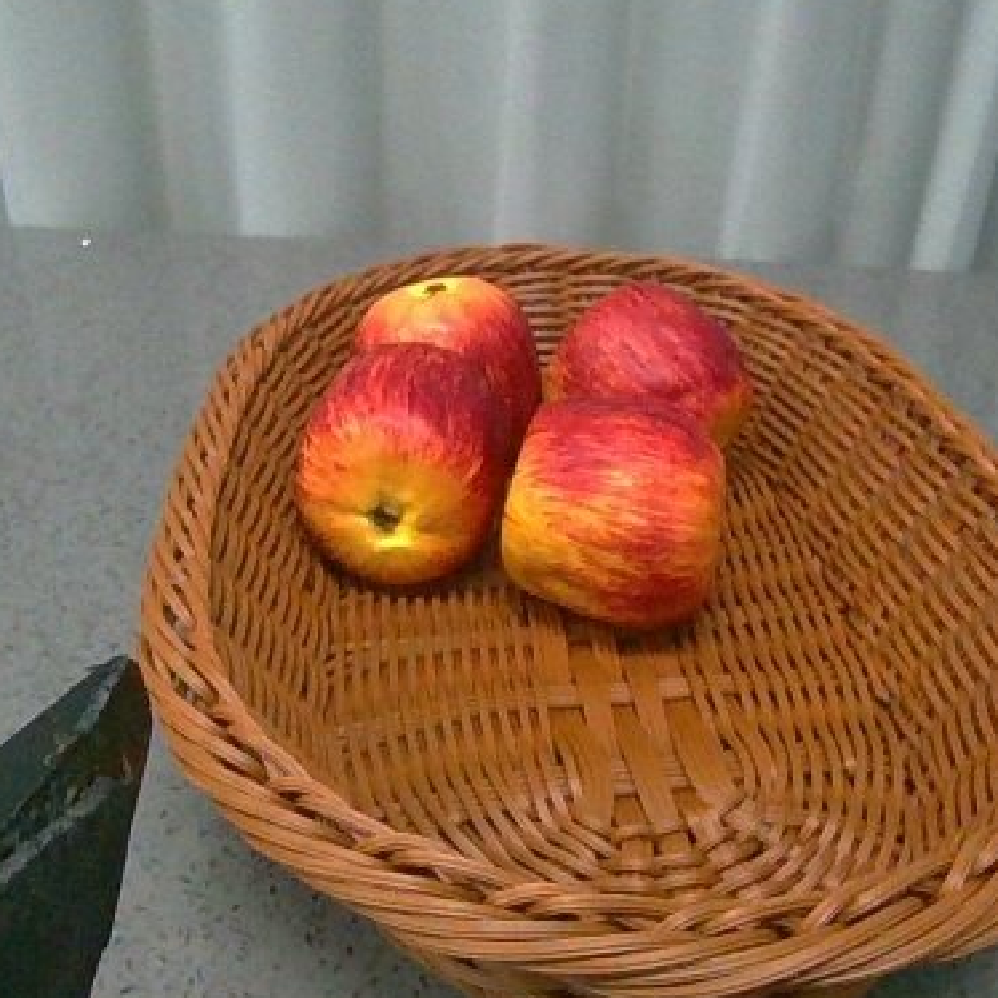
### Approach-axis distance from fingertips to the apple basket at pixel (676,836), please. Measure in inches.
About 3.8 inches.

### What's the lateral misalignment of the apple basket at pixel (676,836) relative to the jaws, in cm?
Right: 3.8 centimeters.

